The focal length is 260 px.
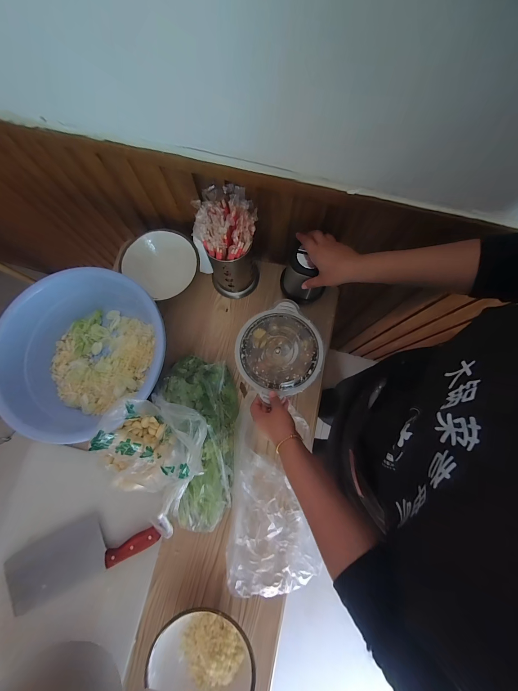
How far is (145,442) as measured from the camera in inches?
20.23

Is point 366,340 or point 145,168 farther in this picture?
point 366,340

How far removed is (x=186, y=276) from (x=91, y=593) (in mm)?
692

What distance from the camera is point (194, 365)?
1.784 feet

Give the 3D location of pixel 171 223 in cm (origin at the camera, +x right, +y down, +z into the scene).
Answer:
(-21.4, -30.1, 64.2)

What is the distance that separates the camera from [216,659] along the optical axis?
0.444m

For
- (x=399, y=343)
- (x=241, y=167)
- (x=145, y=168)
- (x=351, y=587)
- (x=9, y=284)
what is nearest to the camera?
(x=351, y=587)

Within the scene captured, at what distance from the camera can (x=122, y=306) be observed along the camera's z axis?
64.3cm

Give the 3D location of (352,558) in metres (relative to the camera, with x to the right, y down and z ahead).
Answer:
(0.104, 0.236, 0.292)

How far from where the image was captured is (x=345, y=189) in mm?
424

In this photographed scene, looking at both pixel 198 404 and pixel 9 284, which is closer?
pixel 198 404

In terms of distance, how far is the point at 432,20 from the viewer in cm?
24.7

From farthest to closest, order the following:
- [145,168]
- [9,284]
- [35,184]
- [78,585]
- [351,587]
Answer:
[9,284] → [35,184] → [78,585] → [145,168] → [351,587]

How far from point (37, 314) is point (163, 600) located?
63.7 cm

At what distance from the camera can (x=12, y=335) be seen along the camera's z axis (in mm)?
541

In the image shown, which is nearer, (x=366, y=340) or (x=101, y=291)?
(x=101, y=291)

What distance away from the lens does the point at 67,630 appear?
19.56 inches

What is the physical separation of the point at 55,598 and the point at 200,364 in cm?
54.6

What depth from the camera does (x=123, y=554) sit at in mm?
518

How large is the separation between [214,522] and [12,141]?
0.832 m

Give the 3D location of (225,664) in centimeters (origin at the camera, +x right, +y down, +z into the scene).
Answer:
(-5.6, 53.6, 44.3)

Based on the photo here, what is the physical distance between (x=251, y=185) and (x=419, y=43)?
267mm

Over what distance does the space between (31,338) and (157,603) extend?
60.8 cm
